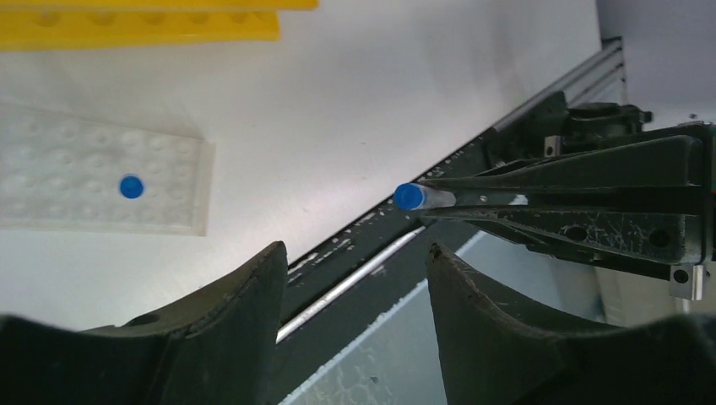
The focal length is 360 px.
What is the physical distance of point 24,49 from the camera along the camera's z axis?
0.786ft

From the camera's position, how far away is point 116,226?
27.9 cm

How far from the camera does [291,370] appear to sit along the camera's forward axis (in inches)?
14.87

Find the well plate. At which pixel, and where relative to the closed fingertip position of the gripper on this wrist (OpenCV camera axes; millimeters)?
(85, 177), offset (-200, -37, 115)

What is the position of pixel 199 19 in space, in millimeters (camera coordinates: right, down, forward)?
(-125, -143, 280)

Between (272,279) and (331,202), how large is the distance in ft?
0.859

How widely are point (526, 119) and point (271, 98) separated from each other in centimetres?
36.9

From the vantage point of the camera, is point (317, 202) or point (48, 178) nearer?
point (48, 178)

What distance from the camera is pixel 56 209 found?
25.8 centimetres

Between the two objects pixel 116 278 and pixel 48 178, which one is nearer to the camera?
pixel 48 178

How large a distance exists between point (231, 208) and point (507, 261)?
418 mm

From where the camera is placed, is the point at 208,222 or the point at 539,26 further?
the point at 539,26

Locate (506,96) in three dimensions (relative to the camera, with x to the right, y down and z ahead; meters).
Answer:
(0.205, -0.151, 0.506)

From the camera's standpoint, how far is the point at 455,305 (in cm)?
9.9

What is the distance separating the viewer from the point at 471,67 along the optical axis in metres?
0.463

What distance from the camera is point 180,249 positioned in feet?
1.014

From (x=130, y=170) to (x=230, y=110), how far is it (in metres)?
0.092

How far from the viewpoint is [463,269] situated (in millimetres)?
106
